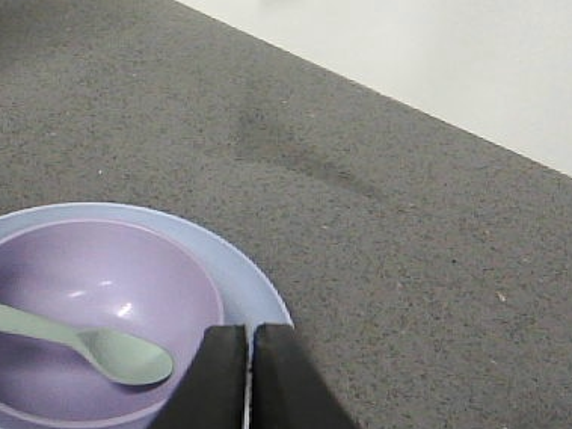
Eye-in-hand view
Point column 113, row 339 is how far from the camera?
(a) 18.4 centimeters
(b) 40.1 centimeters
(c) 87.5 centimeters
b
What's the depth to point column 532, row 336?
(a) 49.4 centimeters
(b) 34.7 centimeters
a
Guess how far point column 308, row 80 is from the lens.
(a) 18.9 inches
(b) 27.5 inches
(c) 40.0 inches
b
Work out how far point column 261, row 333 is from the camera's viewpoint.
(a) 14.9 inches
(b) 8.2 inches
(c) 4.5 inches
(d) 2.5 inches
c
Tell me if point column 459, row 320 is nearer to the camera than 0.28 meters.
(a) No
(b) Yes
a
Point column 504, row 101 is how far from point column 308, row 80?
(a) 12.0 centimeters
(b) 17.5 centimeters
b
